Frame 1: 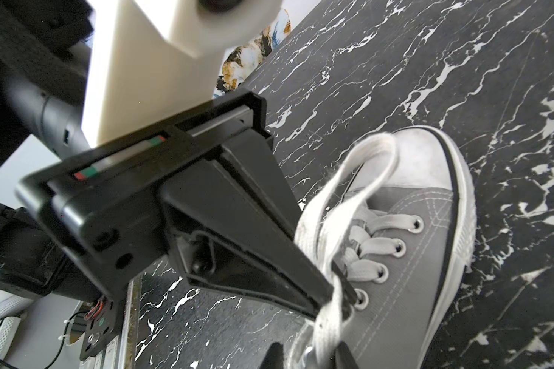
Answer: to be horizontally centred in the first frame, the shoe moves left.
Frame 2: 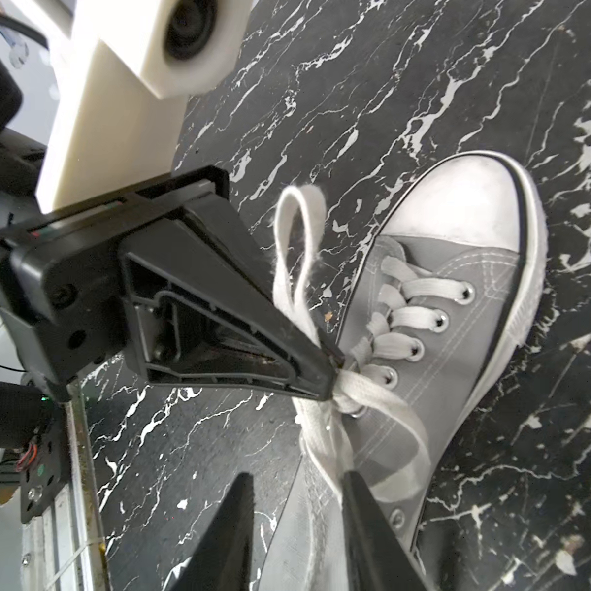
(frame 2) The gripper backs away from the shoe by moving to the left.
